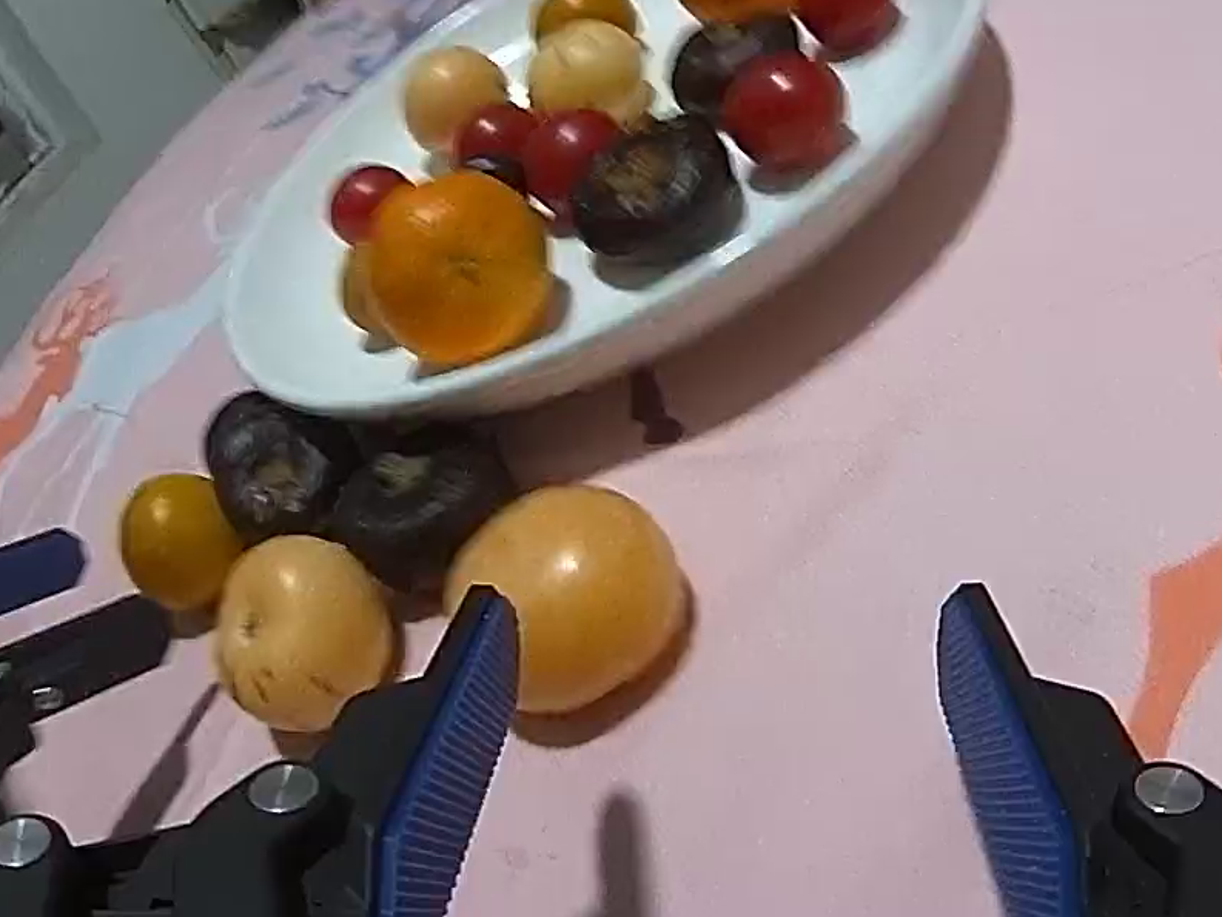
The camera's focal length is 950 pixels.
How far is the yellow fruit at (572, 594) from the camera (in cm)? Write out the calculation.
True size: about 3.9 cm
Endpoints: (505, 504), (637, 681)
Apparent size = sqrt((637 - 505)^2 + (681 - 504)^2) = 221 px
Distance from the camera = focal length * true size / apparent size = 950 * 3.9 / 221 = 16.8 cm
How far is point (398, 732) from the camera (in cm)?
8.6
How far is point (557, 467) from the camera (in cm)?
21.3
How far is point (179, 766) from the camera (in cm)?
18.8
